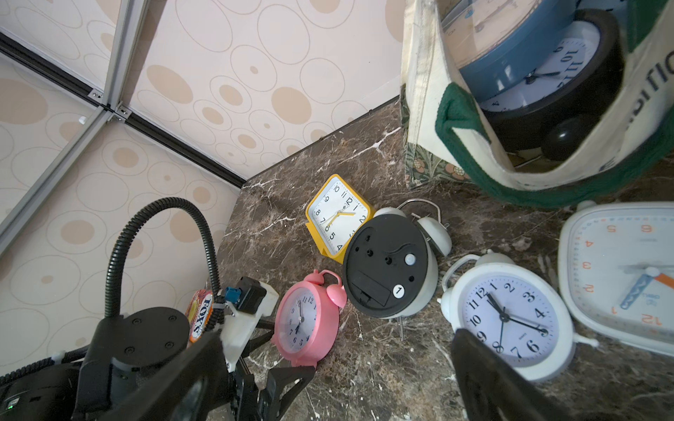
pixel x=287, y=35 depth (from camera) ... 46.3 cm
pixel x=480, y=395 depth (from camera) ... 7.9 cm
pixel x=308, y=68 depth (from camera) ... 51.4 cm
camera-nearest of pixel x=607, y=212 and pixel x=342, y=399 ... Pixel x=607, y=212
